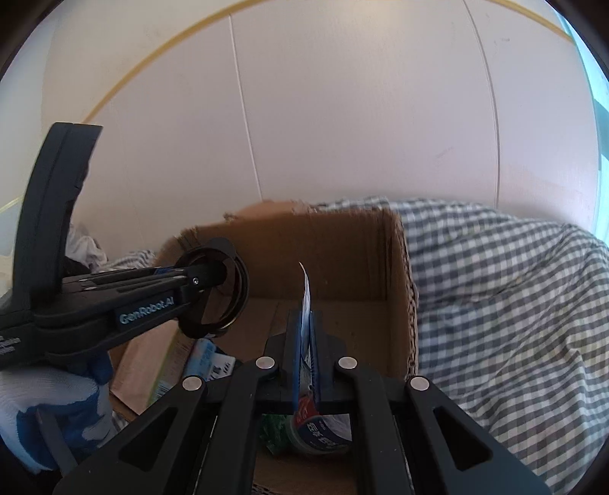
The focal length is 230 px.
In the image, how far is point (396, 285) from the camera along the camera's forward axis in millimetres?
196

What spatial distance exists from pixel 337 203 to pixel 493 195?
260 millimetres

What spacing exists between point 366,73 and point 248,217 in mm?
261

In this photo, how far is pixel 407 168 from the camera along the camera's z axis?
30.3cm

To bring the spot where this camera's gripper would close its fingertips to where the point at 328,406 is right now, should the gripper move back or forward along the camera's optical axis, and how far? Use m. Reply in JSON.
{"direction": "back", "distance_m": 0.066}

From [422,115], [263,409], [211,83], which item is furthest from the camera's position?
[211,83]

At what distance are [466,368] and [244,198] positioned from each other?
1.359 feet

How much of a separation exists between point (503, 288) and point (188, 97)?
56.7 centimetres

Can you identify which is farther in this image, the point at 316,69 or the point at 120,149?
the point at 120,149

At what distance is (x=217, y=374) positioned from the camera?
0.201 meters

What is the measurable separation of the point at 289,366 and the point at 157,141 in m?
0.504

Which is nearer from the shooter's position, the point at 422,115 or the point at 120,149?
the point at 422,115

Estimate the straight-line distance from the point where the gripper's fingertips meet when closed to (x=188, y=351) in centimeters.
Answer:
14.3

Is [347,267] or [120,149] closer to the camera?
[347,267]

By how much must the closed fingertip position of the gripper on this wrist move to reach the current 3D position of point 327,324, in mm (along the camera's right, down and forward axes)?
(29, 54, 165)

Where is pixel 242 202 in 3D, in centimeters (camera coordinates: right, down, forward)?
(-10.9, -9.3, 39.7)

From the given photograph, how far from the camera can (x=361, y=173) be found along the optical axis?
1.068 feet

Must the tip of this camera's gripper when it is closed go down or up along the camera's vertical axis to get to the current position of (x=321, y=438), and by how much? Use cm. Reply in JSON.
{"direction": "down", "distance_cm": 9.6}

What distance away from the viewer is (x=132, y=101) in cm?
33.4

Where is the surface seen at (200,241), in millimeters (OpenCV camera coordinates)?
(-129, -17, 272)

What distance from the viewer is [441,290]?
23.9 centimetres

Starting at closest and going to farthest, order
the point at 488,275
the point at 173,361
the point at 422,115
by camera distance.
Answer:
the point at 173,361
the point at 488,275
the point at 422,115

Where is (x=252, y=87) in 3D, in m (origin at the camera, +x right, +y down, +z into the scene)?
(-0.082, -0.262, 0.294)

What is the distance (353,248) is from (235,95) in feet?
1.007

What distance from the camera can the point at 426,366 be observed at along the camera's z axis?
219 millimetres

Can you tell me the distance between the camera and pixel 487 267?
8.24 inches

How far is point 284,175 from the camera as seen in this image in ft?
1.168
